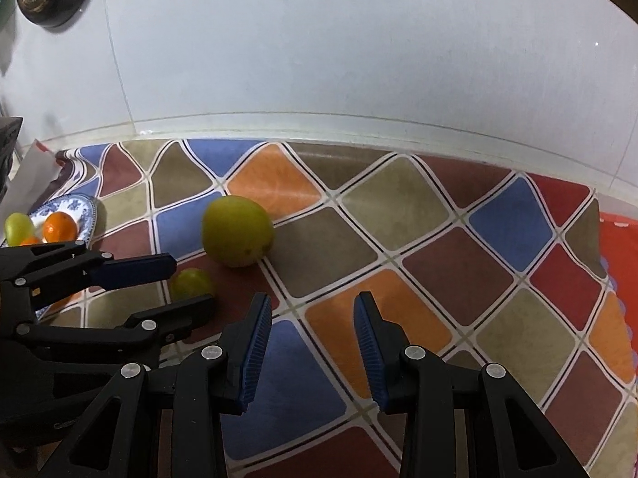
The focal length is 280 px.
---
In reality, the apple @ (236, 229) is 0.05m wide.
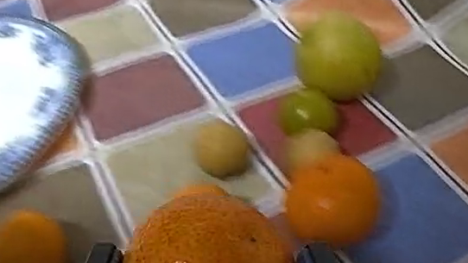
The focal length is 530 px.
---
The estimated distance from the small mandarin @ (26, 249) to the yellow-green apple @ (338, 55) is 0.18m.
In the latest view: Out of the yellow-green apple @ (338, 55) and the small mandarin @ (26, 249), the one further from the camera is the yellow-green apple.
